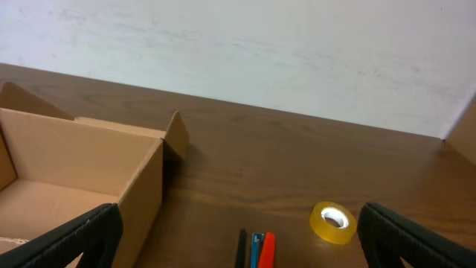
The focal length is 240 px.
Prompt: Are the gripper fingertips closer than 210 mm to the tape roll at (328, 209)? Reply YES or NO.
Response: NO

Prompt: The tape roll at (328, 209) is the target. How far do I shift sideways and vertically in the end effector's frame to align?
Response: right 125 mm / down 160 mm

